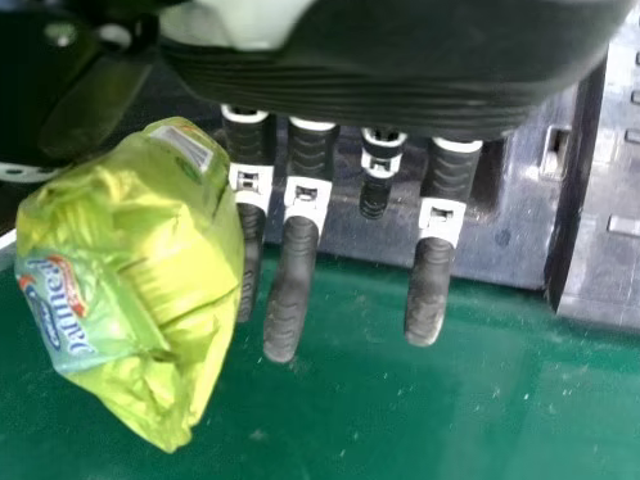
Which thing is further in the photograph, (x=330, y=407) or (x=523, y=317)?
(x=523, y=317)

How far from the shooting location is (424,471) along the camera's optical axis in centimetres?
14.0

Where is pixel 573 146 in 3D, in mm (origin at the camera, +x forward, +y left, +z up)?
(217, -130, 47)

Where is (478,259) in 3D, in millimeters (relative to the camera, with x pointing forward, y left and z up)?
(251, -87, -11)

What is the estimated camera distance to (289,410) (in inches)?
6.58

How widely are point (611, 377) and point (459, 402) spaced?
3.13 inches

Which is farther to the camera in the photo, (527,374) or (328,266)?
(328,266)

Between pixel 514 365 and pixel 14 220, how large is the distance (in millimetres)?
320

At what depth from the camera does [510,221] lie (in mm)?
240

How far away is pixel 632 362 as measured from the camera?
19.6cm

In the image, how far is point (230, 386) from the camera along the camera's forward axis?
0.582 ft

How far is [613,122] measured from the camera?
18.4 centimetres

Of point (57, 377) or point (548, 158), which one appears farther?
point (548, 158)

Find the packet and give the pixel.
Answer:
[139, 275]

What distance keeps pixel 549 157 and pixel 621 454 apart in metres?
0.150

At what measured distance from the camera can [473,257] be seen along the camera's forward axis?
0.252m

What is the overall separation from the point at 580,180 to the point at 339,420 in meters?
0.158

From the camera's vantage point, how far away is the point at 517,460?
143mm
